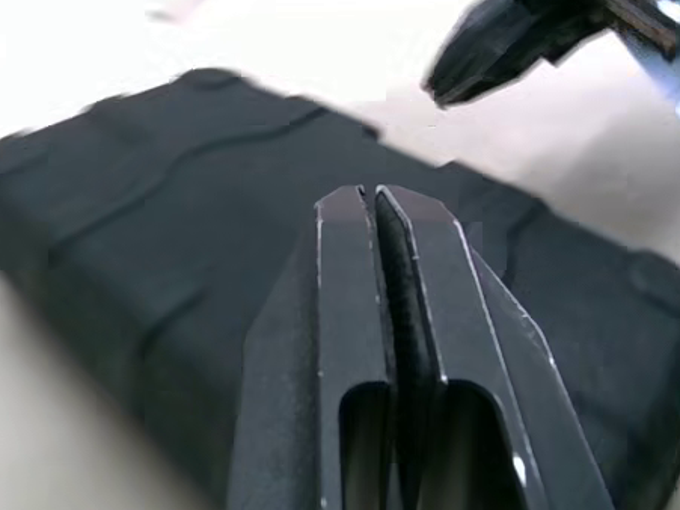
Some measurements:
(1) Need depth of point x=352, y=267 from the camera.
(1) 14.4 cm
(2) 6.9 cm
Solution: (2) 6.9 cm
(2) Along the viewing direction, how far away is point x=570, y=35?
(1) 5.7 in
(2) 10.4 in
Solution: (2) 10.4 in
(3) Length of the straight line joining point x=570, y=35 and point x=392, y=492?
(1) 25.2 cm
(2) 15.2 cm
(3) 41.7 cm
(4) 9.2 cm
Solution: (1) 25.2 cm
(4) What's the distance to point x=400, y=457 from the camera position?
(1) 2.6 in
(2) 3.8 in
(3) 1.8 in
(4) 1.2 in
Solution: (1) 2.6 in
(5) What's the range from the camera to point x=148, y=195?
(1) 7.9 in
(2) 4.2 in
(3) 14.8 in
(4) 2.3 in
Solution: (1) 7.9 in
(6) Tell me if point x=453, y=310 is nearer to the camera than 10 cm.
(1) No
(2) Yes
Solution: (2) Yes
